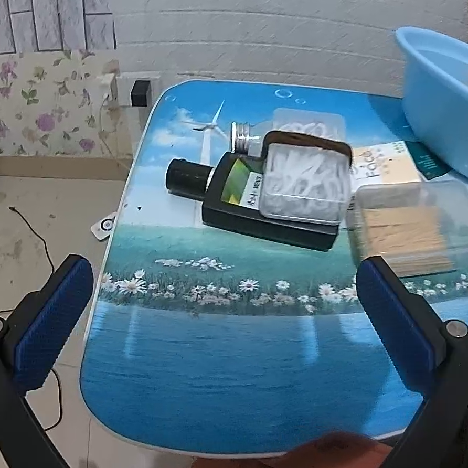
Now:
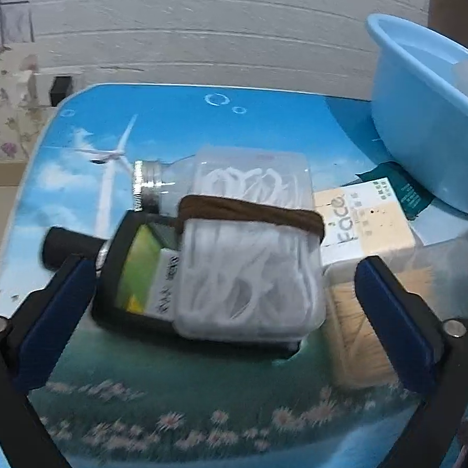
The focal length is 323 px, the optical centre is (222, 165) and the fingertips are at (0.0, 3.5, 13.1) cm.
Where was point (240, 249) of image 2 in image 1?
[301, 162]
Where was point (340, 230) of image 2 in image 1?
[368, 170]
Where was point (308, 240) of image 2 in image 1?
[342, 160]
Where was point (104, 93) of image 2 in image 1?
[195, 85]
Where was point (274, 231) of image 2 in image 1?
[321, 154]
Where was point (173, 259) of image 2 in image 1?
[257, 177]
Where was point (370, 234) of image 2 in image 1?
[388, 172]
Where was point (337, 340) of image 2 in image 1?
[363, 241]
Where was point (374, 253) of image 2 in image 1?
[389, 183]
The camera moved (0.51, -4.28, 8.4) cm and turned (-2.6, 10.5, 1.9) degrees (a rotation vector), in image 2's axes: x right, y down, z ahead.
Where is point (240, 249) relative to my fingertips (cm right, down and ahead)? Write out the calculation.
Match in image 1: (301, 162)
Lens distortion: small
With the camera's turn undone = (301, 162) rotated by (2.6, -10.5, -1.9) degrees = (240, 146)
Disparity in y = 146 - 249 = -103 px
Pixels from centre = 146 - 165 = -19 px
Depth = (focal length × move down - pixels from centre × move ahead) / disparity = (323 × (-4.28) - (-19) × 8.4) / (-103) = (-1382.44 - (-159.6)) / (-103) = -1222.84 / (-103) = 11.9 cm
Right of the camera = (x - centre x) × depth / focal length = (240 - 222) × 11.9 / 323 = 0.7 cm
Down from the camera = (y - centre y) × depth / focal length = (249 - 165) × 11.9 / 323 = 3.1 cm
From the fingertips = (right, down, depth) - fingertips = (0.7, 3.1, 11.9) - (0.0, 3.5, 13.1) = (0.7, -0.4, -1.2) cm
Would the fingertips close on that exact spot? yes
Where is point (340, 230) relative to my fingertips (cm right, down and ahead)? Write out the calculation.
Match in image 1: (368, 170)
Lens distortion: significant, but it mostly cancels in the depth
With the camera's turn undone = (368, 170) rotated by (2.6, -10.5, -1.9) degrees = (301, 152)
Disparity in y = 152 - 230 = -78 px
Pixels from centre = 152 - 165 = -13 px
Depth = (focal length × move down - pixels from centre × move ahead) / disparity = (323 × (-4.28) - (-13) × 8.4) / (-78) = (-1382.44 - (-109.2)) / (-78) = -1273.24 / (-78) = 16.3 cm
Right of the camera ≈ 6.3 cm
Down from the camera ≈ 3.5 cm
From the fingertips = (right, down, depth) - fingertips = (6.3, 3.5, 16.3) - (0.0, 3.5, 13.1) = (6.3, 0.0, 3.2) cm
Would the fingertips close on that exact spot? no
